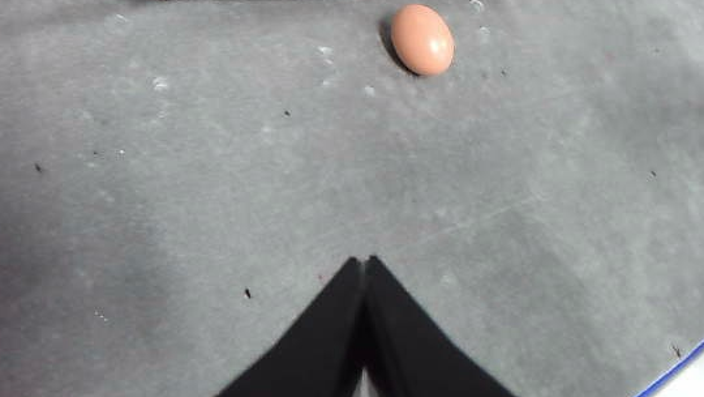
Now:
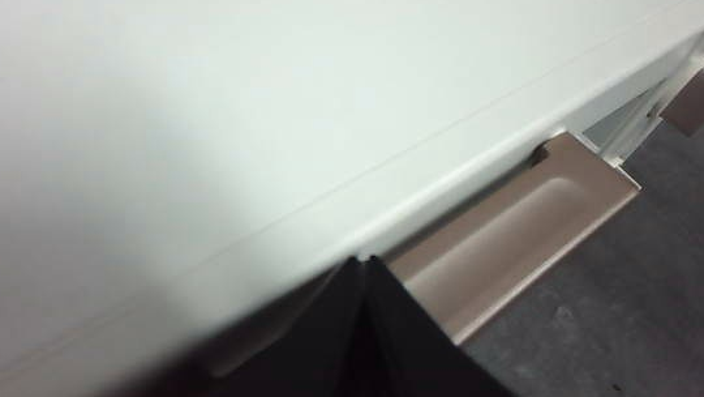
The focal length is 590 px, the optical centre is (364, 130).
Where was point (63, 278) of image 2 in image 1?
out of view
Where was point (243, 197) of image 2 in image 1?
out of view
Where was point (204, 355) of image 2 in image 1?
out of view
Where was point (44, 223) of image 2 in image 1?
out of view
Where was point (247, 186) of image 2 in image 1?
out of view
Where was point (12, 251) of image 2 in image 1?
out of view
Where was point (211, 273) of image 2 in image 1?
out of view
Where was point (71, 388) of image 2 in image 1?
out of view
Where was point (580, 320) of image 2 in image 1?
[492, 37]
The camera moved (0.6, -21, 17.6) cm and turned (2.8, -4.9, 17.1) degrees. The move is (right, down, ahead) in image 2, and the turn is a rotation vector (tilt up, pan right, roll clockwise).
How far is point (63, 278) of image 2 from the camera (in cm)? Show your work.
Same point in image 1: out of view, so can't triangulate
Estimated depth ≈ 10.9 cm
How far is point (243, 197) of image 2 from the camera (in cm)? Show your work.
Same point in image 1: out of view, so can't triangulate
Estimated depth ≈ 12.5 cm
